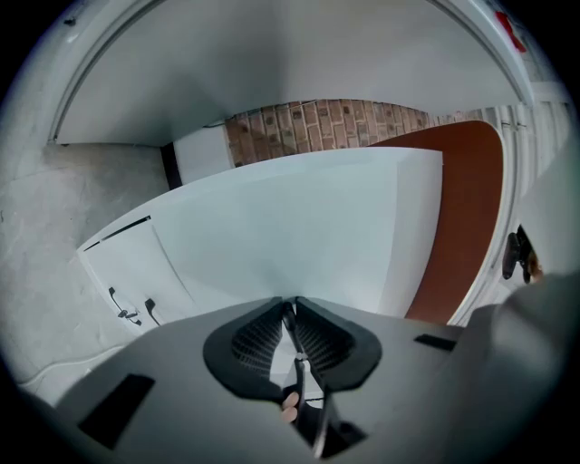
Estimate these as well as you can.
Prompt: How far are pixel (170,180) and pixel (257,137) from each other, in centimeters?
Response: 50.9 centimeters.

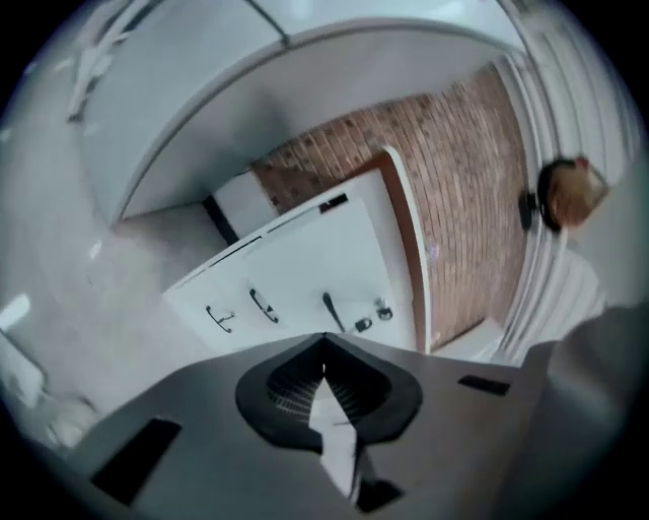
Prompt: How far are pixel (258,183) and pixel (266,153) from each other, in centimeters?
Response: 16.1 centimeters.

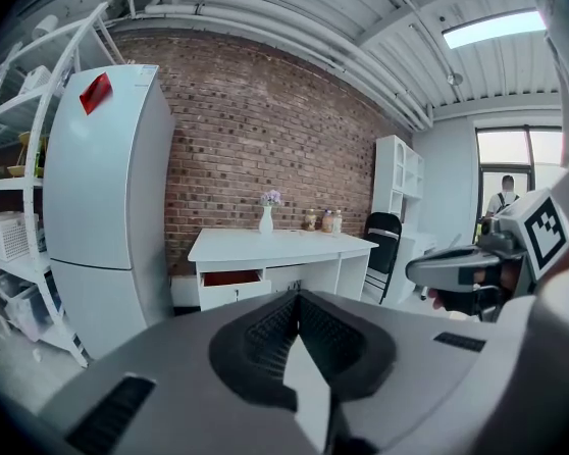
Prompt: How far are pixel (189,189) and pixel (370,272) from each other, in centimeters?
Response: 208.3 centimeters.

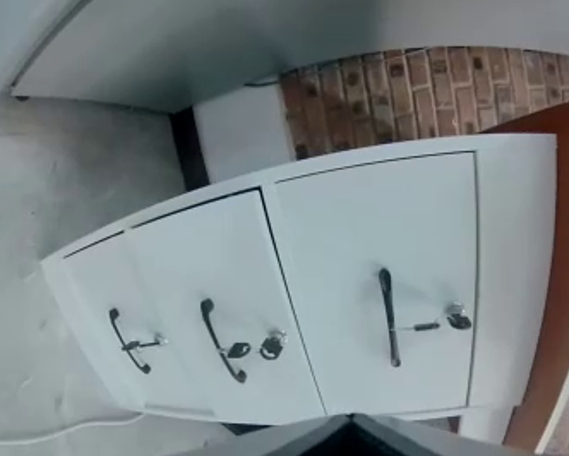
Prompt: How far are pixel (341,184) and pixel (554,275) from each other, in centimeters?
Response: 22.4 centimeters.

